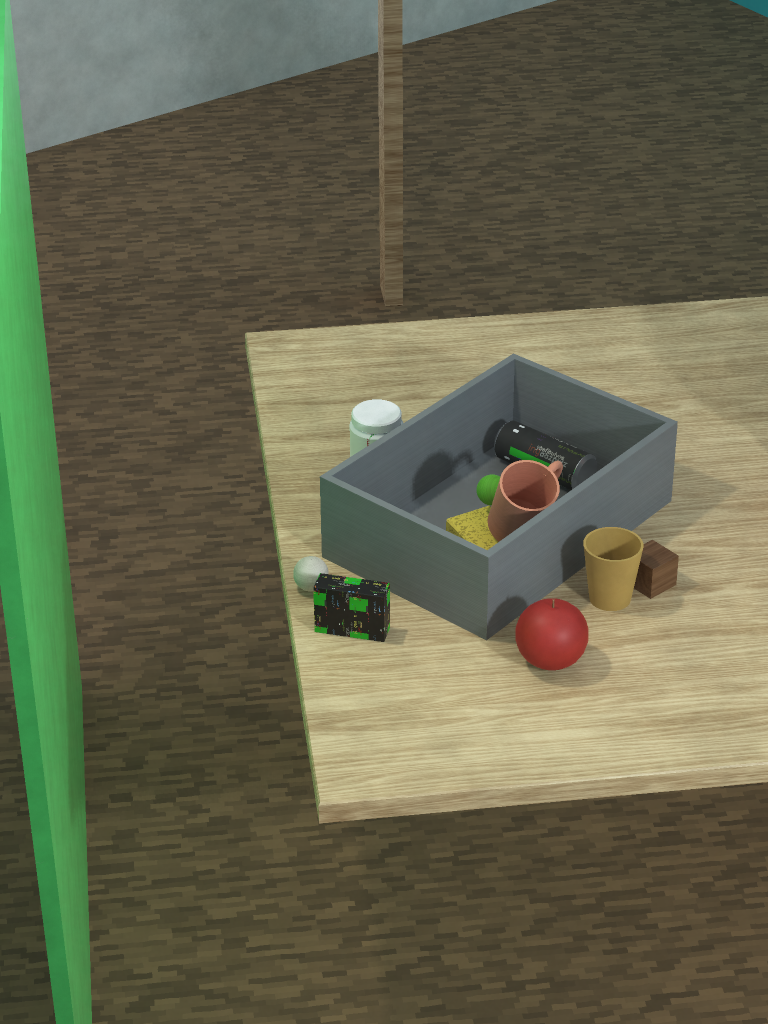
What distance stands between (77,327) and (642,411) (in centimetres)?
194.7

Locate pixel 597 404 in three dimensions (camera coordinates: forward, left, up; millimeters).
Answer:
(2890, -273, 137)

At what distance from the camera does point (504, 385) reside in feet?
9.704

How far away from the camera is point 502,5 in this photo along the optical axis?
19.125ft

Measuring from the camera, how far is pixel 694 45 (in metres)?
5.681

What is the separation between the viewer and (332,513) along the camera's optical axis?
2743 millimetres

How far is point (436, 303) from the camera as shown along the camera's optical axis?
4.604 m

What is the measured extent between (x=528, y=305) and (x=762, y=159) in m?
0.877

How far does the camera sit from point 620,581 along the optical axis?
267.0 cm

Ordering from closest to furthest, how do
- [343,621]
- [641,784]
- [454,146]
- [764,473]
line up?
[641,784] < [343,621] < [764,473] < [454,146]

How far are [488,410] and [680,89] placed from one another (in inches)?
107.36

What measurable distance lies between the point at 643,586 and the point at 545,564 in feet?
0.410

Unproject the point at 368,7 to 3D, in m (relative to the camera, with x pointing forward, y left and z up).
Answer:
(5.576, 0.038, 1.245)

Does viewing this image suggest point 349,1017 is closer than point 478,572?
No

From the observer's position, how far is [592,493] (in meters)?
2.723

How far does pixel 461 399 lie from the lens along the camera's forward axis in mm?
2890

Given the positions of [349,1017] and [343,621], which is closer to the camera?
[343,621]
